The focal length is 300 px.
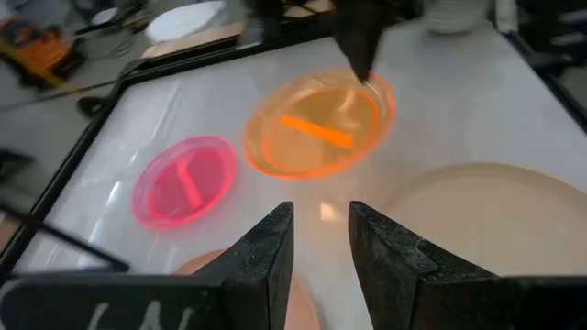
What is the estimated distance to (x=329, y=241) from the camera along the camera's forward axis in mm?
307

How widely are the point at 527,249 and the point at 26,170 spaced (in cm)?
326.2

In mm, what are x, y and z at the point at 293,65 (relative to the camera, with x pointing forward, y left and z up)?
(539, 5, 186)

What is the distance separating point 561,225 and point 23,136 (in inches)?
152.71

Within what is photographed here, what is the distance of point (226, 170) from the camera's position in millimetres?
413

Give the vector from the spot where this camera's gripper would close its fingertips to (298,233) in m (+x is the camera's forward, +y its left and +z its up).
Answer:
(0.213, 0.007, -0.052)

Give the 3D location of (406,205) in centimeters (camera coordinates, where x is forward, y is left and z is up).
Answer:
(29.0, -10.8, -3.7)

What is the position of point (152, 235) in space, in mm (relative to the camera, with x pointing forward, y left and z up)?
(378, 183, -86)

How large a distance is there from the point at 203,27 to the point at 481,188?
1.52m

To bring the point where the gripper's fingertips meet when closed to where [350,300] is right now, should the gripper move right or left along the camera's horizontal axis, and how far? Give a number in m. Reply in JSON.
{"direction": "right", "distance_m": 0.039}

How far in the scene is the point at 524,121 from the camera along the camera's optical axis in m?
0.33

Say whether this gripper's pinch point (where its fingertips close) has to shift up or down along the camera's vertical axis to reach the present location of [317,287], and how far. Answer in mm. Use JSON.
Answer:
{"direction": "down", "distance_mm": 94}

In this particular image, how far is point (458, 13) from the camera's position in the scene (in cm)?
43.0

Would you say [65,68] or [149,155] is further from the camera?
[65,68]

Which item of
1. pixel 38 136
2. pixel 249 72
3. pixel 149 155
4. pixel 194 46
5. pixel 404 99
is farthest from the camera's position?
pixel 38 136

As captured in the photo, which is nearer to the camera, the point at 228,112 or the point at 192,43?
the point at 228,112

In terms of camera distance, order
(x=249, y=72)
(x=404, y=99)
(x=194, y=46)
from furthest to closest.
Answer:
(x=194, y=46), (x=249, y=72), (x=404, y=99)

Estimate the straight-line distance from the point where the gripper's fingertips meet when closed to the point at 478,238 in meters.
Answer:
0.22

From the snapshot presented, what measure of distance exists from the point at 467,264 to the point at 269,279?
0.04 meters

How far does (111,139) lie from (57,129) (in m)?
2.87

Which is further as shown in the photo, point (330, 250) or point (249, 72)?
point (249, 72)

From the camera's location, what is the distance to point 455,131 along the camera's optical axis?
0.35 meters

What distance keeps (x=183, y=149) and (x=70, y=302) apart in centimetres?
45.7

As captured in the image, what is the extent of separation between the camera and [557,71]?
1.240ft

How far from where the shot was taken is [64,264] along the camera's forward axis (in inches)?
15.26

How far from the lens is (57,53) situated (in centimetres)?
346.8

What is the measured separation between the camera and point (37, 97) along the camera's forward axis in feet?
11.03
